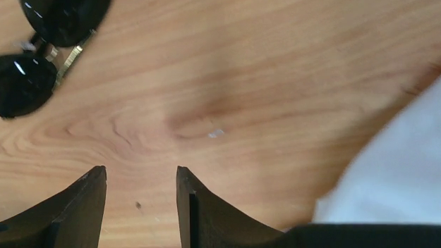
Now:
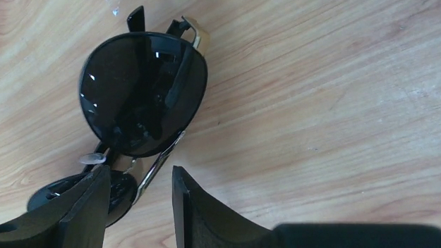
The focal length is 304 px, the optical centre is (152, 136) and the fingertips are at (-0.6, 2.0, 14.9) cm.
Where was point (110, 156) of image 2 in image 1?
[41, 45]
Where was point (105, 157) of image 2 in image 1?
[37, 45]
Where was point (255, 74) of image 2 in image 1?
out of view
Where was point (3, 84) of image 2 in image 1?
out of view
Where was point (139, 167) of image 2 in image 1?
[60, 56]
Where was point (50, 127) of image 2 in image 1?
out of view
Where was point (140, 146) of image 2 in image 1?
[63, 39]
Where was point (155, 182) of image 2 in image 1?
[70, 75]
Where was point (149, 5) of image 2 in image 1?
out of view
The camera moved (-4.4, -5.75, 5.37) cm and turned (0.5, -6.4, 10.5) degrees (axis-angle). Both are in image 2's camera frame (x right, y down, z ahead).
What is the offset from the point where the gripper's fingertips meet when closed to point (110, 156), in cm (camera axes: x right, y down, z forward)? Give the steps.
Match in image 1: (41, 45)
Lens distortion: small
With the camera's turn undone = (41, 45) rotated by (-0.5, 6.4, -10.5) degrees = (64, 69)
Parallax in y = 69 - 156 = -87 px
Pixels from centre = 69 - 136 = -67 px
Depth = (focal length * move down - pixels from centre * move ahead) / parallax = (304 * (-5.75) - (-67) * 5.37) / (-87) = (-1748 - (-359.79)) / (-87) = -1388.21 / (-87) = 16.0 cm
Right of the camera = (x - centre x) * depth / focal length = (110 - 152) * 16.0 / 304 = -2.2 cm
Down from the camera = (y - centre y) * depth / focal length = (156 - 136) * 16.0 / 304 = 1.1 cm
Offset = (right, down, depth) - fingertips = (-2.2, 1.1, 16.0) - (-0.6, 2.0, 14.9) = (-1.6, -0.9, 1.1) cm
Between the fingers? maybe
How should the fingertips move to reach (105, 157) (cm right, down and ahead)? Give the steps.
Match in image 1: (37, 45)
Lens distortion: small
With the camera's turn undone = (37, 45) rotated by (-0.5, 6.4, -10.5) degrees = (61, 70)
Parallax in y = 70 - 157 = -87 px
Pixels from centre = 70 - 136 = -66 px
Depth = (focal length * move down - pixels from centre * move ahead) / parallax = (304 * (-5.75) - (-66) * 5.37) / (-87) = (-1748 - (-354.42)) / (-87) = -1393.58 / (-87) = 16.0 cm
Right of the camera = (x - centre x) * depth / focal length = (105 - 152) * 16.0 / 304 = -2.5 cm
Down from the camera = (y - centre y) * depth / focal length = (157 - 136) * 16.0 / 304 = 1.1 cm
Offset = (right, down, depth) - fingertips = (-2.5, 1.1, 16.0) - (-0.6, 2.0, 14.9) = (-1.9, -0.9, 1.1) cm
Between the fingers? maybe
